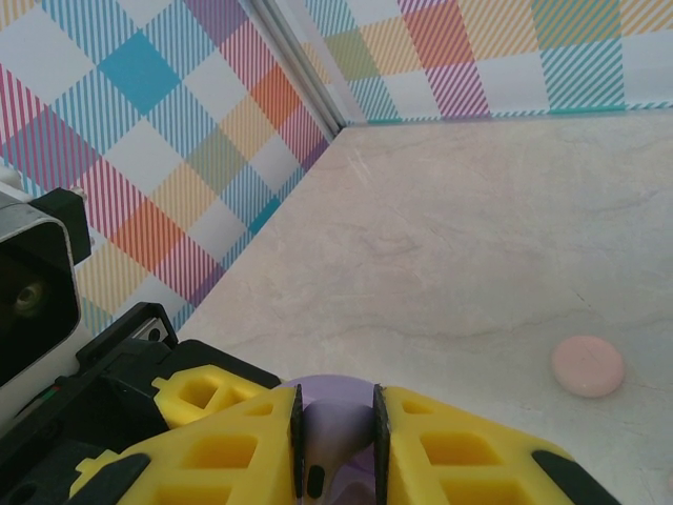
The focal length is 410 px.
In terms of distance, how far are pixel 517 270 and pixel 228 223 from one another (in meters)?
0.516

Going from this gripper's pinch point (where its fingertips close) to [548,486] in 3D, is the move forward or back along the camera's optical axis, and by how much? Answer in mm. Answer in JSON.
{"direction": "back", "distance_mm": 39}

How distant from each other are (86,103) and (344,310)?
461 mm

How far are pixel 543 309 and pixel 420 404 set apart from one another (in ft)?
1.167

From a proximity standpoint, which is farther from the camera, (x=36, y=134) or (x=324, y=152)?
(x=324, y=152)

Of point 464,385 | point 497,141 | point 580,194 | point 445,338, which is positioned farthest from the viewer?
point 497,141

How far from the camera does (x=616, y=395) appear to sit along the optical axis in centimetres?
31.3

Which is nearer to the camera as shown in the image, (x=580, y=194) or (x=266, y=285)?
(x=580, y=194)

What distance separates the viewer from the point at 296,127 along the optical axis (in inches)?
32.66

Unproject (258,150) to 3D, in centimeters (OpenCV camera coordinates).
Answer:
(-13.8, -19.4, 77.9)

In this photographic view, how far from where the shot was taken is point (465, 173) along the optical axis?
559mm

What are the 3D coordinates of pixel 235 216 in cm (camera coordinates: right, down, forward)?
(-18.0, -7.0, 77.0)

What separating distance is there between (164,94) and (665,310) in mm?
686

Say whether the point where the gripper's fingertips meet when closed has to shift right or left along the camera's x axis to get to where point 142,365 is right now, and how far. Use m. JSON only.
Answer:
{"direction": "left", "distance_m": 0.062}

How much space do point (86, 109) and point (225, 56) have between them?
0.246 m

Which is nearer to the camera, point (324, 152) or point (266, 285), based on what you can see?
point (266, 285)

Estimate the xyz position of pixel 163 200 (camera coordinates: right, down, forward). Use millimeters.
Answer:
(-274, -87, 673)

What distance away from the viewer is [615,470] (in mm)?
286

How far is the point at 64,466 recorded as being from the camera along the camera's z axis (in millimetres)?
105

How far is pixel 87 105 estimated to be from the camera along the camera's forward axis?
0.576m

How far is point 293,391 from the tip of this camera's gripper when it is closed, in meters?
0.014

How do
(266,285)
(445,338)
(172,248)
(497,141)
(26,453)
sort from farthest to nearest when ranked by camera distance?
(172,248) > (266,285) > (497,141) > (445,338) > (26,453)

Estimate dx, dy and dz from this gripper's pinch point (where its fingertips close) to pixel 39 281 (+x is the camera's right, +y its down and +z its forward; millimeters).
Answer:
(-73, -28, 7)

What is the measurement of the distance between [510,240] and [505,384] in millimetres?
166

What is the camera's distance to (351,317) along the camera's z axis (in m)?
0.498

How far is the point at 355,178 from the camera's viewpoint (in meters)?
0.689

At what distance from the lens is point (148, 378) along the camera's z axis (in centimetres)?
12.8
